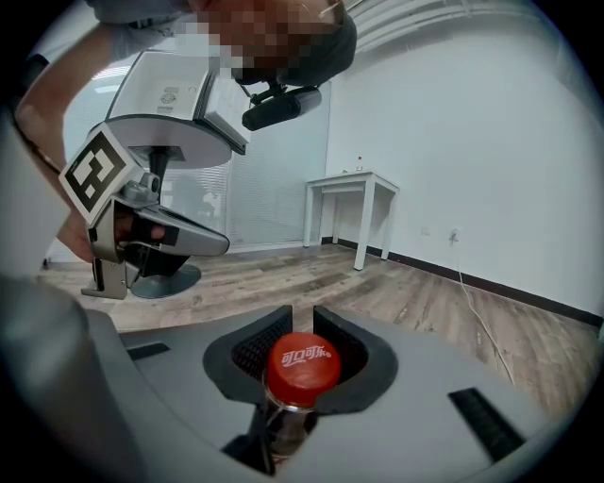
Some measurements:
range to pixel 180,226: 114 mm
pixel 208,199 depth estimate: 1016 mm
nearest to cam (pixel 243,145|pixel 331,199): pixel 243,145
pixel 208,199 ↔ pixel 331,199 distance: 1367 mm
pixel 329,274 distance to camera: 941 mm
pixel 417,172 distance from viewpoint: 1023 mm
